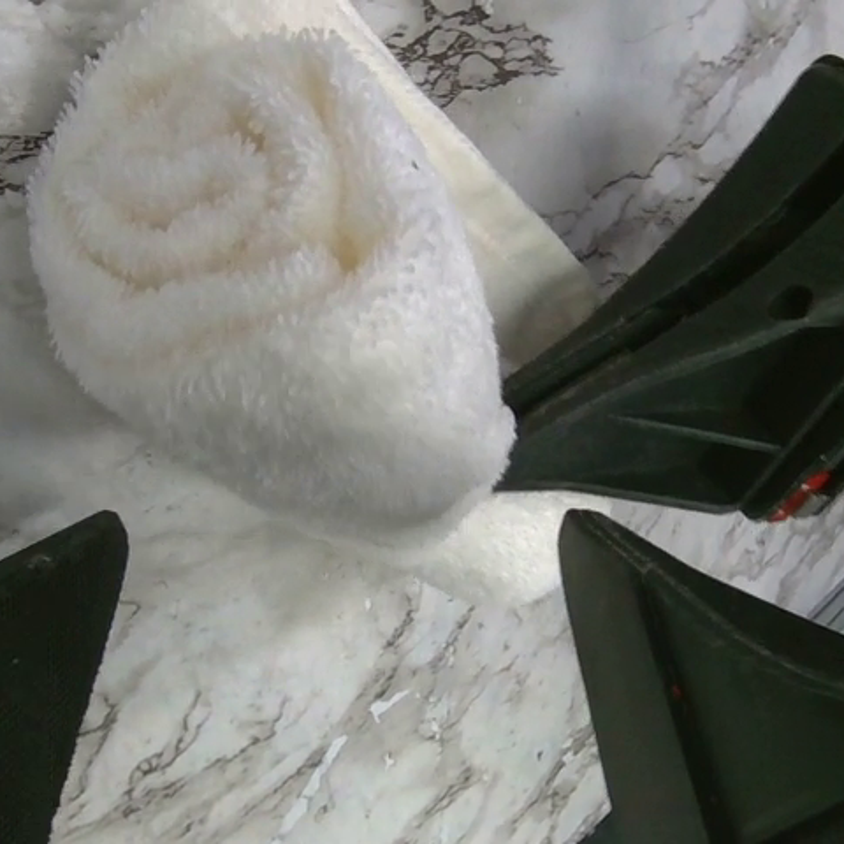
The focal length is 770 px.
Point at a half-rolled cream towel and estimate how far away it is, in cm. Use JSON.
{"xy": [254, 262], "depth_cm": 11.5}
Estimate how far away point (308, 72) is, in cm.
11.9
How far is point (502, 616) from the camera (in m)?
0.29
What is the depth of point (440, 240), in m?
0.12
